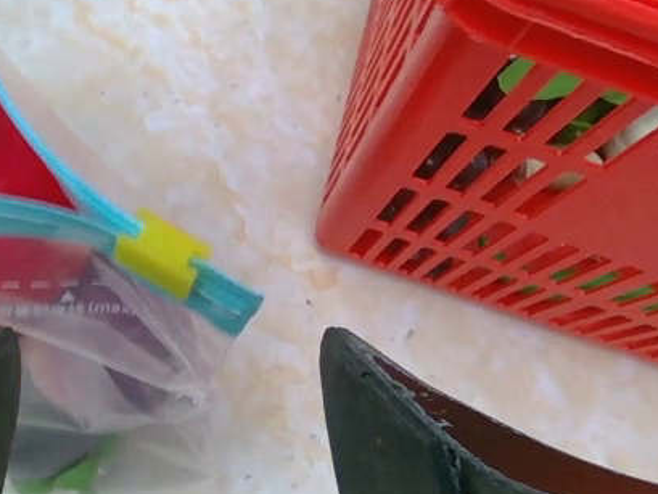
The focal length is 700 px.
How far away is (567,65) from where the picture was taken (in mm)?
198

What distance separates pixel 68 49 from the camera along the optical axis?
15.88 inches

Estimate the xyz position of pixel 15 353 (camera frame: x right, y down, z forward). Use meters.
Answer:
(-0.063, 0.022, 0.131)

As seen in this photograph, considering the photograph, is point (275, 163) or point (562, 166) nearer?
point (562, 166)

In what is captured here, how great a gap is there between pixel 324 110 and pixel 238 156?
68 millimetres

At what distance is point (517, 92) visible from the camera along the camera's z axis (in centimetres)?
23.0

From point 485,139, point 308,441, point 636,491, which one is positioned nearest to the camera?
point 636,491

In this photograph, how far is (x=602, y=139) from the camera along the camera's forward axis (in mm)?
246

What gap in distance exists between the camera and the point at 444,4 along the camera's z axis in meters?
0.193

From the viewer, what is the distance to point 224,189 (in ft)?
1.321

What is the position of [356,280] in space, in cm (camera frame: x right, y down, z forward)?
(1.4, 1.9, 40.8)

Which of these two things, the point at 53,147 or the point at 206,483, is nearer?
the point at 206,483

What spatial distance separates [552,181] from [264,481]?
0.194 meters

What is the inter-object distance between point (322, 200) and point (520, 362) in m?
0.147

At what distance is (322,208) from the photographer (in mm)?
382

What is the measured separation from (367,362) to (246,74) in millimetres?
342

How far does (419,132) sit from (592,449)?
0.799 feet

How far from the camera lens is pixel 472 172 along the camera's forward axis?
0.955ft

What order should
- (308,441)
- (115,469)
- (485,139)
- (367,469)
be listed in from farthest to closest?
(308,441) → (115,469) → (485,139) → (367,469)

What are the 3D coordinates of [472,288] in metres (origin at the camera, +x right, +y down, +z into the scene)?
(0.073, 0.022, 0.393)

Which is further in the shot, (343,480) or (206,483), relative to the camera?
(206,483)

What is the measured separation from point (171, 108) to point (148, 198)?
0.062m

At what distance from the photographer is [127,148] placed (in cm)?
39.1
